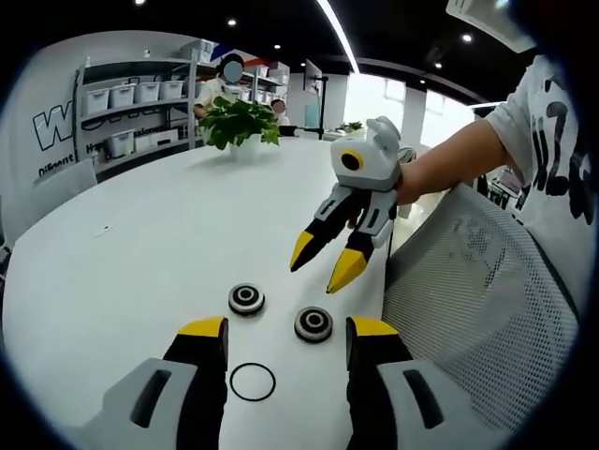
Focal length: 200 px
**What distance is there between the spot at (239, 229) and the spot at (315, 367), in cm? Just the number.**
27.9

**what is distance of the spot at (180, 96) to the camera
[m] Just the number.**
1.624

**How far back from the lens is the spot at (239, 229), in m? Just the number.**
0.371

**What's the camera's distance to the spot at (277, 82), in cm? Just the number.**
331.8

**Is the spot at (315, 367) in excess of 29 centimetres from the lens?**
nope

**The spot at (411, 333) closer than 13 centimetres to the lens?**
nope

